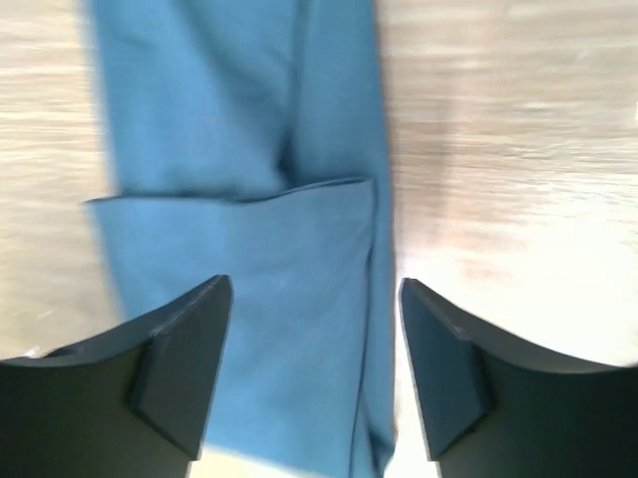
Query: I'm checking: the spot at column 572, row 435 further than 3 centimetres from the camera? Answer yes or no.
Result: Yes.
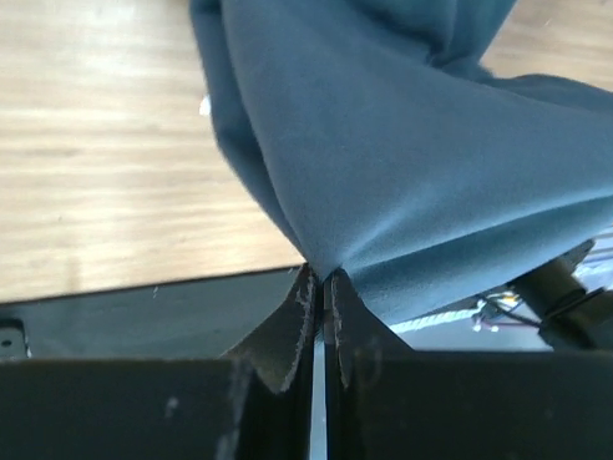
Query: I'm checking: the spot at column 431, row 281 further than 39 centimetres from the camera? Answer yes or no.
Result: No.
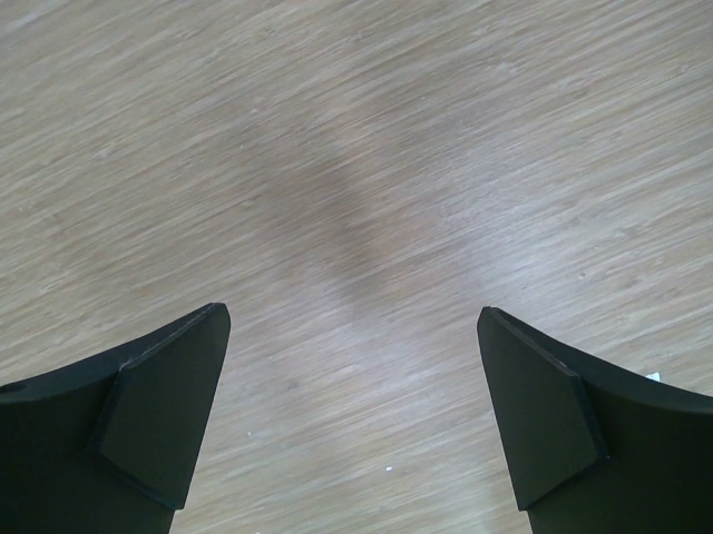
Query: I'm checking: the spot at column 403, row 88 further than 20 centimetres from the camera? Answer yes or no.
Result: Yes.
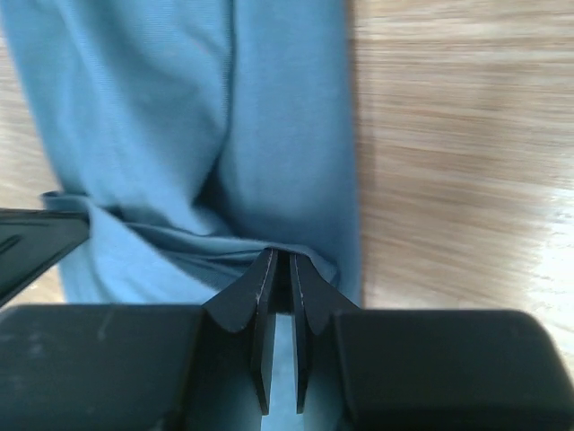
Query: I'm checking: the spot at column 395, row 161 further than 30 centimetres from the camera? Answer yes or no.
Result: No.
